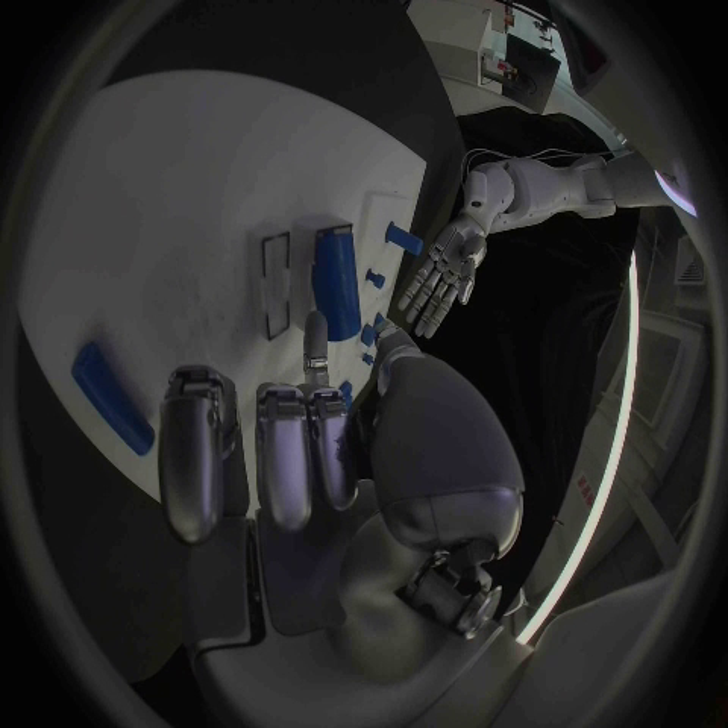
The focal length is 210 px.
lens-to-pixel (461, 249) distance = 31 cm.
measured depth of the blue rectangular block @ (338, 279) = 13 cm.
distance pixel (214, 260) to the blue rectangular block @ (338, 279) = 7 cm.
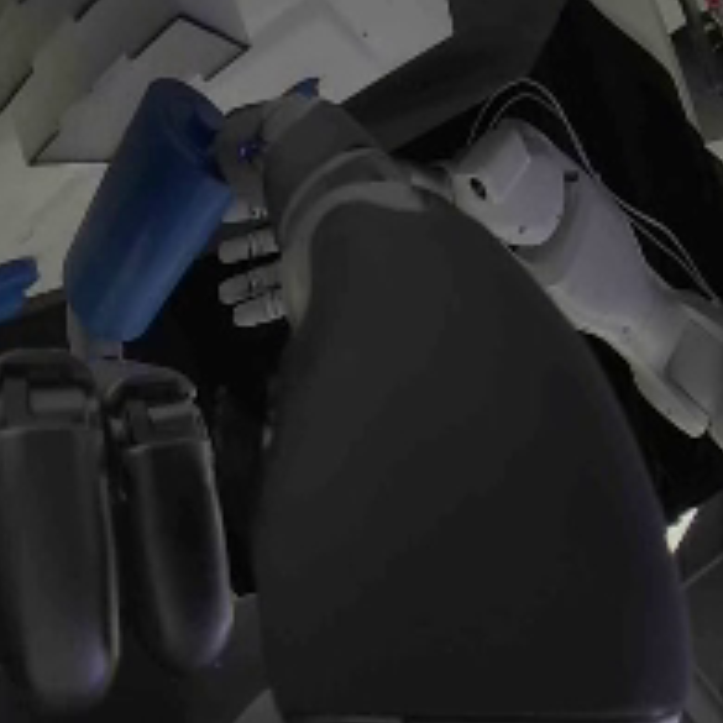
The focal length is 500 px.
lens-to-pixel (665, 72) distance = 123 cm.
measured depth of pixel (591, 27) = 116 cm.
distance pixel (628, 302) to pixel (665, 72) = 113 cm.
